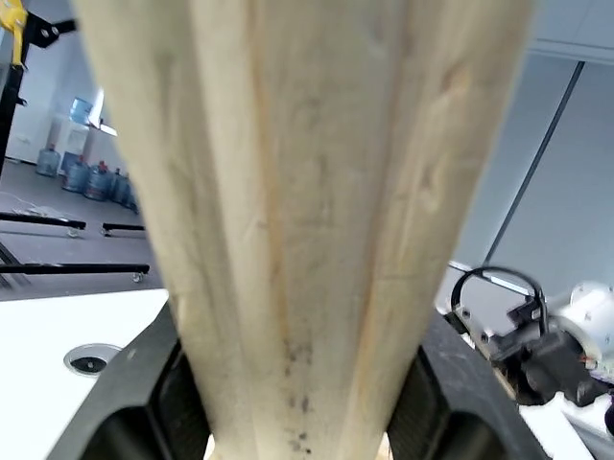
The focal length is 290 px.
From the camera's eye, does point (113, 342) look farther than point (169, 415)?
Yes

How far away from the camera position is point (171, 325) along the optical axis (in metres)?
0.064

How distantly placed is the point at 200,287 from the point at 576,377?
261 mm

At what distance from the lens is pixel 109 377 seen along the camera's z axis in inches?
2.12

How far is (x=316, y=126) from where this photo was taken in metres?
0.037

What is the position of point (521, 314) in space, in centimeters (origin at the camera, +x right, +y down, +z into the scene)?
(18.5, 5.5, 25.2)

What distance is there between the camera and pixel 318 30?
33 millimetres

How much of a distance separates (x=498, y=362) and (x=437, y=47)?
0.239m

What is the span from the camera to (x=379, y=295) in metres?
0.050

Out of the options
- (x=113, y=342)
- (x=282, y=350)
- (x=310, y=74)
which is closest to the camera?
(x=310, y=74)

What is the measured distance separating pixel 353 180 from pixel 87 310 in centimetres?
42.7

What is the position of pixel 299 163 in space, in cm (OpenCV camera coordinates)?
(-0.1, -1.2, 3.9)

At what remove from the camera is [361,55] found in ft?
0.112

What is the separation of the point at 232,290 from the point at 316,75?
0.114 feet

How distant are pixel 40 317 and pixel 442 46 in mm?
420

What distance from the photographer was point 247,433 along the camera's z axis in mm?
68

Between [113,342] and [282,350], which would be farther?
[113,342]

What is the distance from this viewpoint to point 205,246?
0.152 feet

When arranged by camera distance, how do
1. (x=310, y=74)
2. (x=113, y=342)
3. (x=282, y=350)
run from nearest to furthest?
(x=310, y=74) < (x=282, y=350) < (x=113, y=342)

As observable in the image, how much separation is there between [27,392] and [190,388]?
270 millimetres

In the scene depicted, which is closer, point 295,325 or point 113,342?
point 295,325

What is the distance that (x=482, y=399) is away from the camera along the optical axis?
5.1 cm

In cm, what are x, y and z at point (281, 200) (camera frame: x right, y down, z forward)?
(-0.4, -0.7, 4.2)
